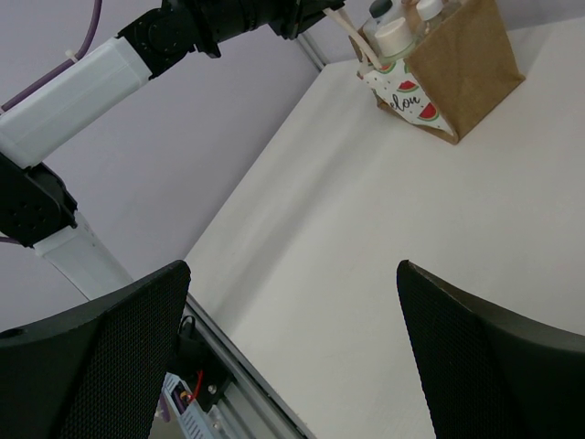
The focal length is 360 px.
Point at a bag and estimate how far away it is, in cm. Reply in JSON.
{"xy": [460, 72], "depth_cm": 49.2}
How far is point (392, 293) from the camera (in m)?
0.47
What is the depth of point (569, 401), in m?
0.06
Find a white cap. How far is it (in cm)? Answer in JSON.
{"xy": [393, 36], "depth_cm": 50.9}
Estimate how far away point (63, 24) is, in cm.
66.7
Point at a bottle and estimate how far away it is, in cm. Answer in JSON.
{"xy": [430, 20], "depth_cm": 48.2}
